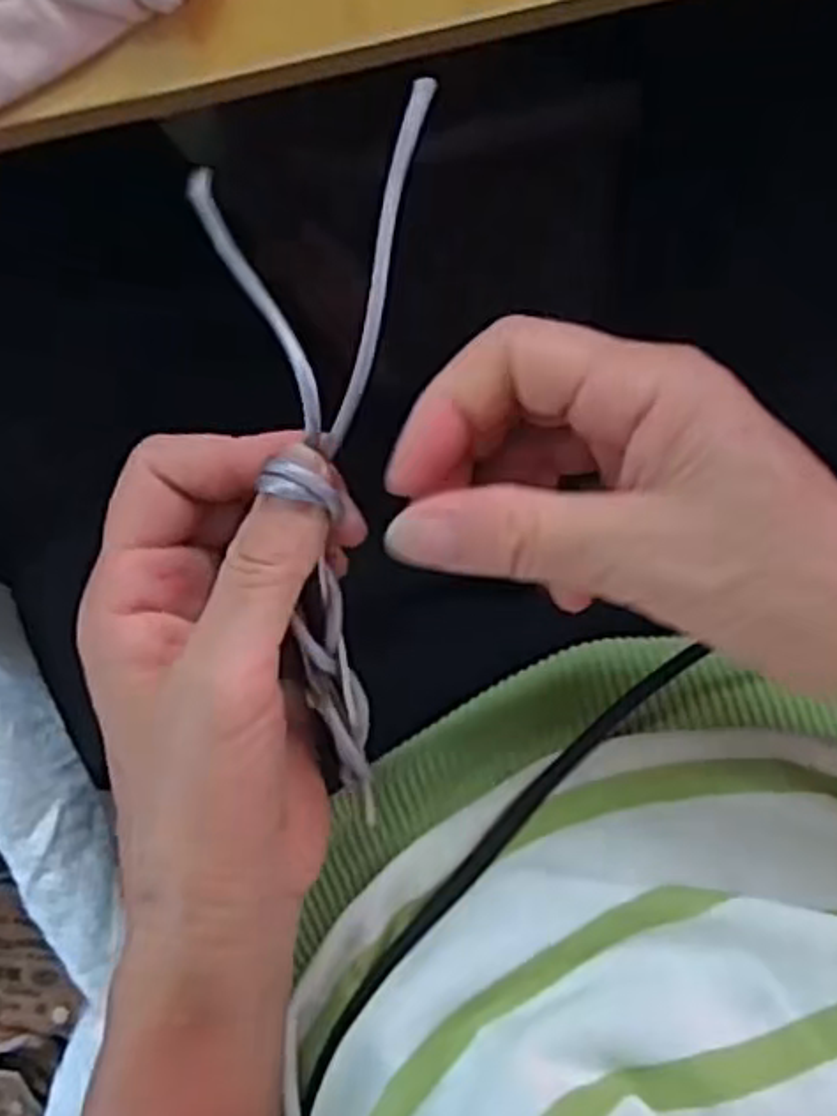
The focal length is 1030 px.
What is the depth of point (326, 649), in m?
0.25
